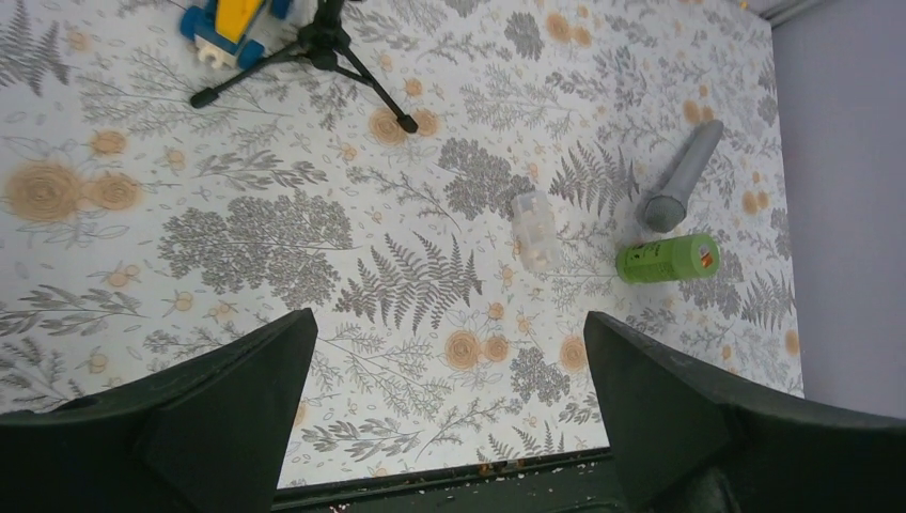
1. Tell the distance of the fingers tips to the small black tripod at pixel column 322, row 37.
Close to 32.1 cm.
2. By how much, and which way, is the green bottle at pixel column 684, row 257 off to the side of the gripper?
25.1 cm to the right, approximately.
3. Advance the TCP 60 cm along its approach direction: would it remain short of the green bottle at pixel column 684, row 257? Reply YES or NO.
NO
